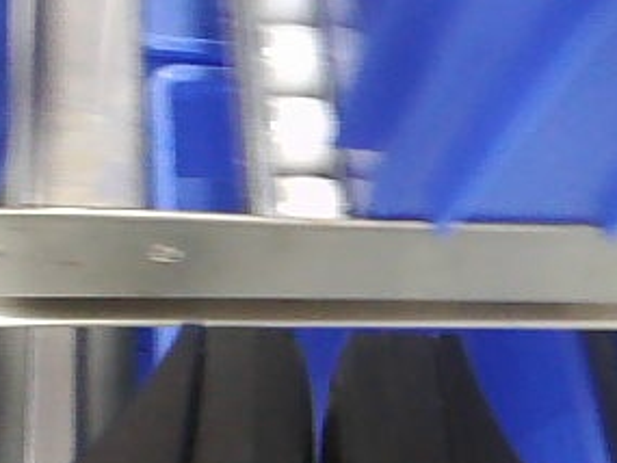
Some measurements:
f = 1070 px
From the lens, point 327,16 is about 425 mm away.
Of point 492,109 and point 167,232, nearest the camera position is point 492,109.
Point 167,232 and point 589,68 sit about 146 mm from each other.
